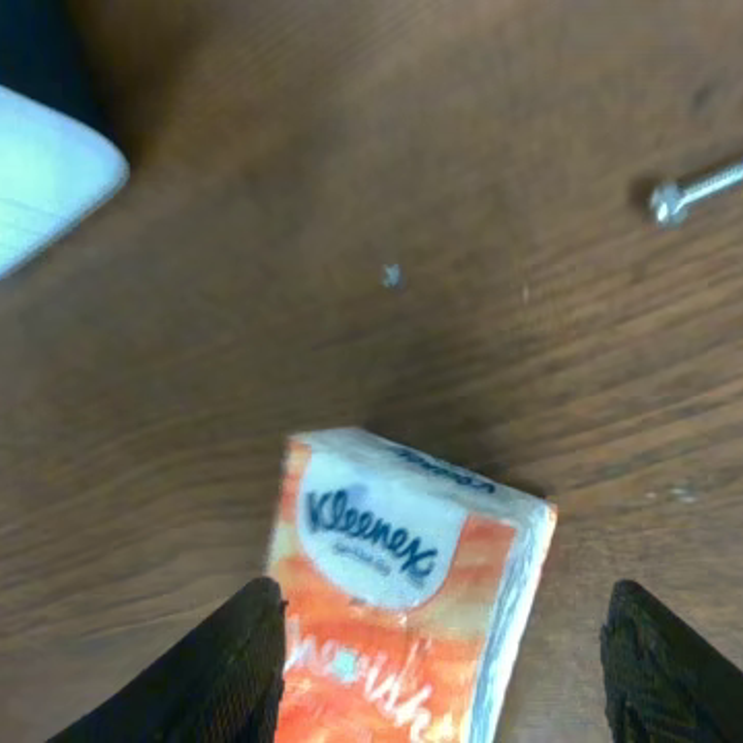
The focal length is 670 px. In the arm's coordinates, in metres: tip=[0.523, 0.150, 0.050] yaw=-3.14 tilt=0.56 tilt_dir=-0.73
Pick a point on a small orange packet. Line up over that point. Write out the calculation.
Small orange packet: pixel (409, 545)
Going straight down, the gripper lands at: (494, 562)
Gap right in the image ~ -0.016 m
Gap up in the image ~ 0.001 m
Image right, in the arm's axes = (cos(yaw), sin(yaw)) = (cos(-3.14), sin(-3.14)) = (-1.000, -0.002)
Image up, in the arm's axes = (-sin(yaw), cos(yaw)) = (0.002, -1.000)
Move = gap right * image right + gap up * image up = -0.016 * (-1.000, -0.002) + 0.001 * (0.002, -1.000) = (0.016, -0.001) m
New position = tip + move = (0.523, 0.150) + (0.016, -0.001) = (0.539, 0.149) m
Length of the move = sqrt(0.016**2 + (-0.001)**2) = 0.016 m
Lined up before the move (within 0.02 m)? 0.016 < 0.02, so yes
